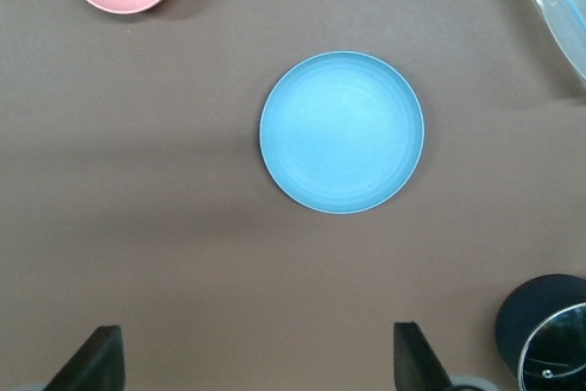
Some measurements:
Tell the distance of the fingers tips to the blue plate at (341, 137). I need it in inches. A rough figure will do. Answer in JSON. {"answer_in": 17}
